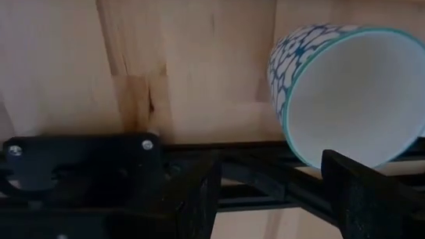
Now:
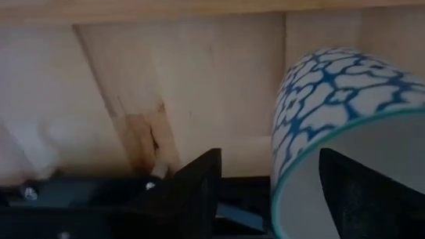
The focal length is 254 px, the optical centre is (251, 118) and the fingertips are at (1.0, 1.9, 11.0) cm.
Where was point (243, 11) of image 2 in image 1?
out of view
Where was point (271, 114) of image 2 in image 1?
[259, 83]
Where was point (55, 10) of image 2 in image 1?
out of view
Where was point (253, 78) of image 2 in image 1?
[246, 50]
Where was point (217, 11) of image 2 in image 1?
out of view
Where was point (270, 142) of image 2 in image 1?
[263, 107]
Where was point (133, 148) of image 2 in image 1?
[128, 109]
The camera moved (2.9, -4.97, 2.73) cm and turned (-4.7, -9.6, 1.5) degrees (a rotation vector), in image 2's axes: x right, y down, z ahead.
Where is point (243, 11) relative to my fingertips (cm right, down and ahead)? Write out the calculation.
In image 1: out of view, so can't triangulate
Depth ≈ 15.4 cm
Right of the camera = (x - centre x) × depth / focal length = (243 - 251) × 15.4 / 254 = -0.5 cm
Down from the camera = (y - centre y) × depth / focal length = (11 - 118) × 15.4 / 254 = -6.5 cm
From the fingertips = (right, down, depth) - fingertips = (-0.5, -6.5, 15.4) - (1.0, 1.9, 11.0) = (-1.5, -8.4, 4.4) cm
If I closed now, would that point be between the fingertips? no
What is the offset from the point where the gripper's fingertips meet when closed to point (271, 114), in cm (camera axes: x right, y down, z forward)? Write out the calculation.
In image 1: (259, 83)
Lens distortion: small
Corrected for the turn = (259, 83) rotated by (4.7, 9.6, -1.5) degrees = (301, 60)
Shift in y = 60 - 114 = -54 px
Pixels from centre = 60 - 118 = -58 px
Depth = (focal length × move down - pixels from centre × move ahead) / shift = (254 × (-4.97) - (-58) × 2.73) / (-54) = (-1262.38 - (-158.34)) / (-54) = -1104.04 / (-54) = 20.4 cm
Right of the camera = (x - centre x) × depth / focal length = (271 - 251) × 20.4 / 254 = 1.6 cm
Down from the camera = (y - centre y) × depth / focal length = (114 - 118) × 20.4 / 254 = -0.3 cm
From the fingertips = (right, down, depth) - fingertips = (1.6, -0.3, 20.4) - (1.0, 1.9, 11.0) = (0.6, -2.2, 9.4) cm
If I closed now, would that point be between the fingertips? no
